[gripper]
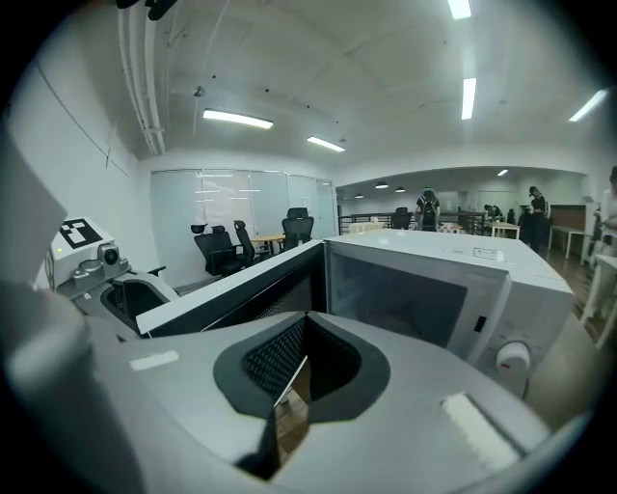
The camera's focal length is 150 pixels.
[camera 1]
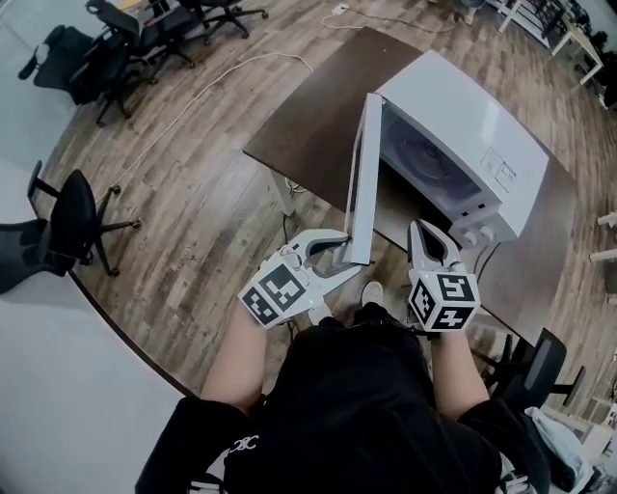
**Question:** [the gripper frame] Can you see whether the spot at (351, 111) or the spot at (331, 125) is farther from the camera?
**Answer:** The spot at (331, 125)

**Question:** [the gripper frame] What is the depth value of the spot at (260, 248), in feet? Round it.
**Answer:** About 9 ft

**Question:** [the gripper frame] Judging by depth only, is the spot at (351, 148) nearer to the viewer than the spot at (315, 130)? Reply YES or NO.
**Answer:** NO

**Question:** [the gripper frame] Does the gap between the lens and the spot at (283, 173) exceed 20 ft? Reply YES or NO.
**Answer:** NO

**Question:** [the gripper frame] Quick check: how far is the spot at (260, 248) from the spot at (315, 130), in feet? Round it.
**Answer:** About 12 ft

